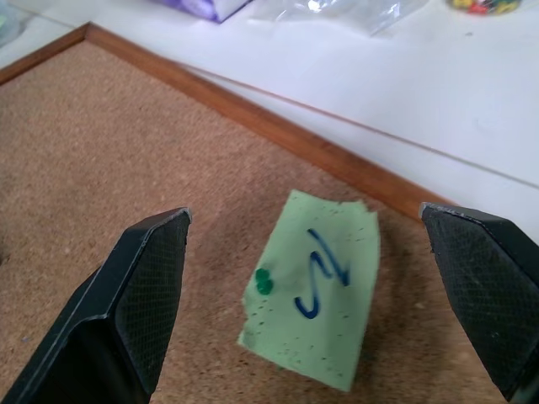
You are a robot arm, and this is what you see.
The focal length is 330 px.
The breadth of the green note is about 51 millimetres.
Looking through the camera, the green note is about 143 millimetres away.
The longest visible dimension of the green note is 80 millimetres.
